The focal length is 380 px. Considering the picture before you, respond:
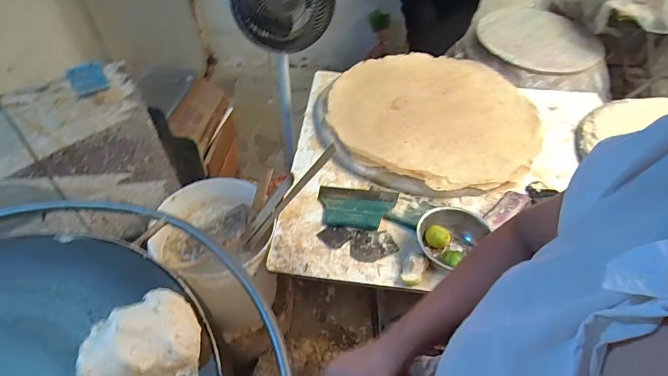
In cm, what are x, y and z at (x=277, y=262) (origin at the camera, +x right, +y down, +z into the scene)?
(-11.9, 15.7, 80.7)

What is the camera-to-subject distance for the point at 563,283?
247 mm

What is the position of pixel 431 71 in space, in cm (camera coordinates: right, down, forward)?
(32.6, -38.8, 127.6)

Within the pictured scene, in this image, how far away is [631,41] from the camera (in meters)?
2.116

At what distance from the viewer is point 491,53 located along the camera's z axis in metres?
1.867

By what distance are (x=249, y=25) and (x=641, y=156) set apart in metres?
0.995

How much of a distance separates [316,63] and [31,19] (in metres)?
1.551

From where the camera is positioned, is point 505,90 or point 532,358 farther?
point 505,90

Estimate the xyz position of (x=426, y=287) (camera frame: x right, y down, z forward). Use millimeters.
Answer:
(190, 204, 784)

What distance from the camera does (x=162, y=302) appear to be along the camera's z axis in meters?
0.523

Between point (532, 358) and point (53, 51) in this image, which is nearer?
point (532, 358)

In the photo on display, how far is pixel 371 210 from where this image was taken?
0.911m

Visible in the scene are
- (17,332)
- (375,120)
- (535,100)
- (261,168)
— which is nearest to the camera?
(17,332)

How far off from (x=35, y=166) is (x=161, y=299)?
0.556 metres

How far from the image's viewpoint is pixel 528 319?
0.250 metres

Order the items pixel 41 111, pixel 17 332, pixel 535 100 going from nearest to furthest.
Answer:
pixel 17 332
pixel 41 111
pixel 535 100

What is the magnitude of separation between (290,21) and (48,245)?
784 mm

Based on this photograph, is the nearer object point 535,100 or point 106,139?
point 106,139

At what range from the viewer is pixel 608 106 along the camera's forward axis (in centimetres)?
115.8

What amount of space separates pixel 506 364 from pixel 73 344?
551mm

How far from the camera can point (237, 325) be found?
101.9 cm

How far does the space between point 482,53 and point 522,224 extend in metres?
1.690

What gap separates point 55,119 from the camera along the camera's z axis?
32.32 inches
